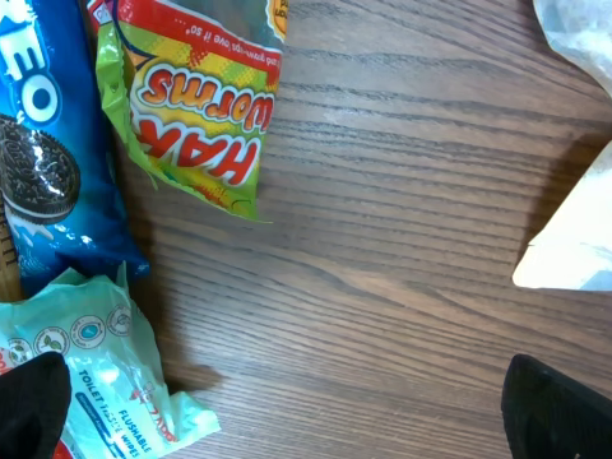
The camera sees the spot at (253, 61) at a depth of 15.4 cm.
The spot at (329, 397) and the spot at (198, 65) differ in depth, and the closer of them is the spot at (198, 65).
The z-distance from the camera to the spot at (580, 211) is 23.8 cm.
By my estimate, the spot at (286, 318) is 23.5 cm from the camera.
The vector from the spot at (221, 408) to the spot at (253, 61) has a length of 19.8 cm.
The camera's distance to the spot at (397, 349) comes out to 25.1 cm.
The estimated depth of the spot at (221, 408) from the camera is 24.8 cm.
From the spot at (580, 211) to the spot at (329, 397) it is 18.0 cm.
